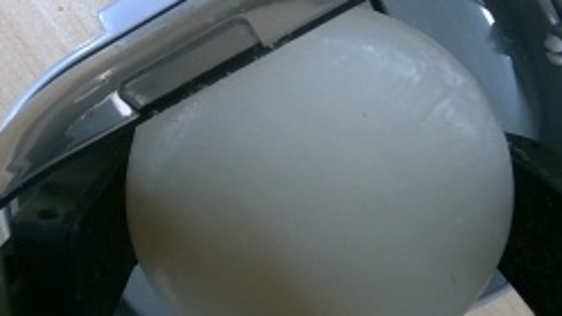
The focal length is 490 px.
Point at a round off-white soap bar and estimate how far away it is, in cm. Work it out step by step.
Position in the image: (321, 174)
Edges: (165, 299), (496, 118)
Size in pixels = sqrt((496 - 165)^2 + (299 - 118)^2) = 377 px
Real size ≈ 6.2 cm
Distance = focal length * real size / size in pixels = 490 * 6.2 / 377 = 8.1 cm
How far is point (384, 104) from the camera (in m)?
0.07
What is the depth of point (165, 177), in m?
0.08
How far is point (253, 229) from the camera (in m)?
0.08
